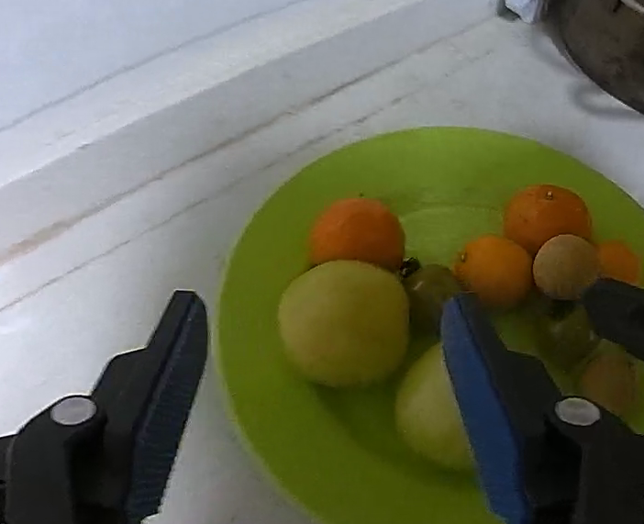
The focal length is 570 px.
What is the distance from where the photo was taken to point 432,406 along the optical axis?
0.185 m

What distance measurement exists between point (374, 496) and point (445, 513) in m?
0.027

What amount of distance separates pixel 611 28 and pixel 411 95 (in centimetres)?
14.5

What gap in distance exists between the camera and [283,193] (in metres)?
0.268

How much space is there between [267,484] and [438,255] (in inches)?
5.19

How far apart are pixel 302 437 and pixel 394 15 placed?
0.261m

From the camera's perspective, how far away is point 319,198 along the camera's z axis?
0.271 meters

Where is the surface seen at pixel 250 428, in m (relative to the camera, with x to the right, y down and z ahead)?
(-0.026, 0.063, 0.203)

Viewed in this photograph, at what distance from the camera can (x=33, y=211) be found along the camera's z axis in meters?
0.261

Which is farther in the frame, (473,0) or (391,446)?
(473,0)

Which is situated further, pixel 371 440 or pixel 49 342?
pixel 49 342

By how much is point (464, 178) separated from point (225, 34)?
0.150m

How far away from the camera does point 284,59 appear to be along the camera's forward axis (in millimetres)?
300

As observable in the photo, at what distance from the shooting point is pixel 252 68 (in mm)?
291

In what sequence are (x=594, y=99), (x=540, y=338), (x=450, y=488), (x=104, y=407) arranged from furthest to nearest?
(x=594, y=99), (x=540, y=338), (x=450, y=488), (x=104, y=407)

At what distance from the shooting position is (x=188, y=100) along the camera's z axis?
0.278 meters

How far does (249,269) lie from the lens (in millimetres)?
246

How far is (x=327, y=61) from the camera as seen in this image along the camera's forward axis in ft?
1.060

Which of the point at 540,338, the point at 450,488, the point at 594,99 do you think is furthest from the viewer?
the point at 594,99

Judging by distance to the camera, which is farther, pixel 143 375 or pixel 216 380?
pixel 216 380

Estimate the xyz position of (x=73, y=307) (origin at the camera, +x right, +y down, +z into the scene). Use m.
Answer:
(-0.119, 0.026, 0.254)

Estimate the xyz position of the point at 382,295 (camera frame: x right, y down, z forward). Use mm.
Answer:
(22, 12, 204)

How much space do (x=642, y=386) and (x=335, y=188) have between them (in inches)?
6.87
